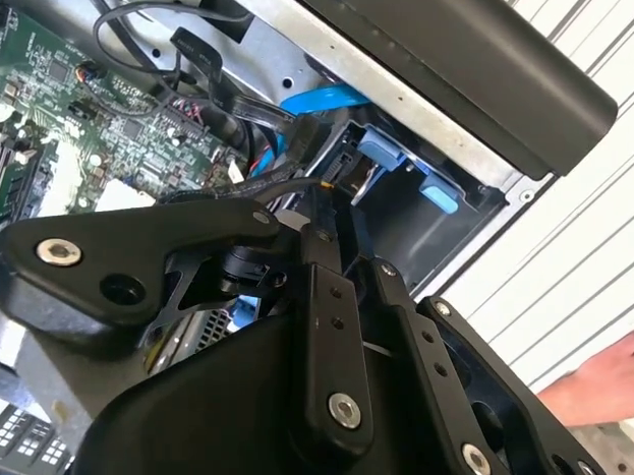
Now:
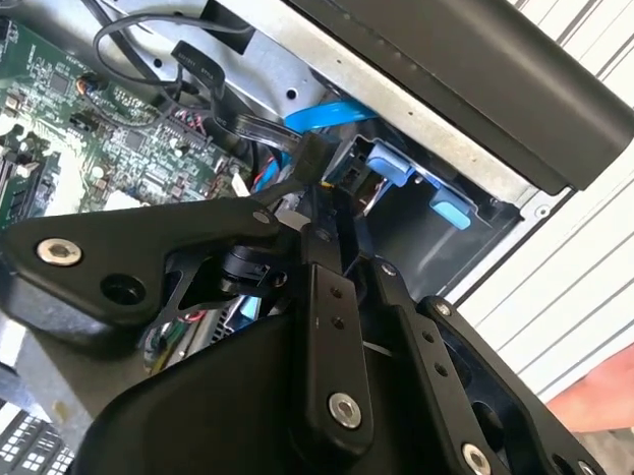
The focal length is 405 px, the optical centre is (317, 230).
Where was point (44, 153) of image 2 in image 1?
[42, 140]
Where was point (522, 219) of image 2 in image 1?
[507, 203]
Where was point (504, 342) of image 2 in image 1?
[495, 334]
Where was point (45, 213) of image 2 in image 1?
[42, 202]
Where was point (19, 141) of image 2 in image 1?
[17, 129]
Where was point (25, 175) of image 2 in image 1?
[23, 162]
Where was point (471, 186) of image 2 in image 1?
[459, 171]
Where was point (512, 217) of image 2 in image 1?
[498, 202]
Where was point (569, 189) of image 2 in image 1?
[552, 175]
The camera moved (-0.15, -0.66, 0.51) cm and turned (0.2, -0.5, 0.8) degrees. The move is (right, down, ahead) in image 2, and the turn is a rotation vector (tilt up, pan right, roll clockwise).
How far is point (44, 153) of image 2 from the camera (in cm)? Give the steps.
Same point in image 1: (42, 140)
Lens distortion: small
Without the rotation = (42, 140) rotated by (-0.2, 0.5, -0.8) degrees = (46, 146)
Parallax in y = 146 - 153 = -7 px, too small to triangulate
Estimated depth: about 30.1 cm
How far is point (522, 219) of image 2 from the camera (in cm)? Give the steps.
Same point in image 1: (507, 203)
Lens distortion: small
Without the rotation = (507, 203) rotated by (-0.2, 0.5, -0.8) degrees = (511, 202)
Parallax in y = 202 - 219 = -17 px
Pixels from centre = 202 - 230 = -28 px
Depth = (focal length * move down - pixels from centre * move ahead) / parallax = (405 * (-0.66) - (-28) * 0.51) / (-17) = (-267.3 - (-14.28)) / (-17) = -253.02 / (-17) = 14.9 cm
